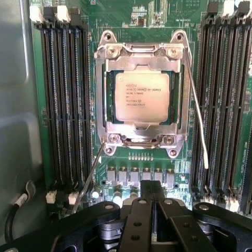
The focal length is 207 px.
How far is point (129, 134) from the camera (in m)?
0.170
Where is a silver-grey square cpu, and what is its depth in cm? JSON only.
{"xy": [142, 97], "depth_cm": 16.3}
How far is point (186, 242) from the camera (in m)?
0.072
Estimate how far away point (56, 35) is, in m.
0.160
